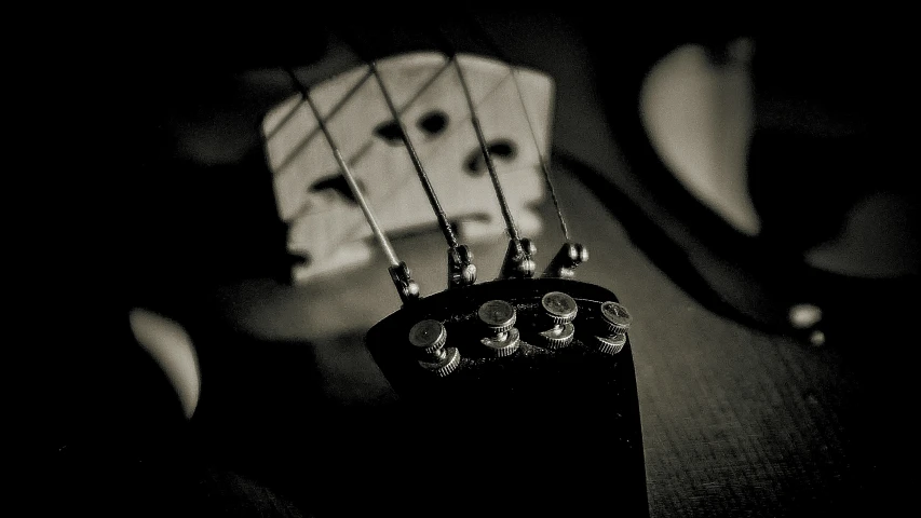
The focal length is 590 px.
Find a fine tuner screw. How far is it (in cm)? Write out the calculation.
Location: (433, 348)
Edge pixels: (417, 322), (449, 373)
Apparent size = √((449 − 417)² + (373 − 322)²) = 60 px
Real size ≈ 1.0 cm
Distance from the camera = focal length × real size ÷ apparent size = 590 × 1.0 ÷ 60 = 9.8 cm
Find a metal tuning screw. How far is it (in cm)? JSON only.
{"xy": [499, 327], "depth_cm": 9.7}
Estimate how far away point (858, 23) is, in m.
0.140
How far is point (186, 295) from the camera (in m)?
0.127
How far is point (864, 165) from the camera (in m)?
0.142
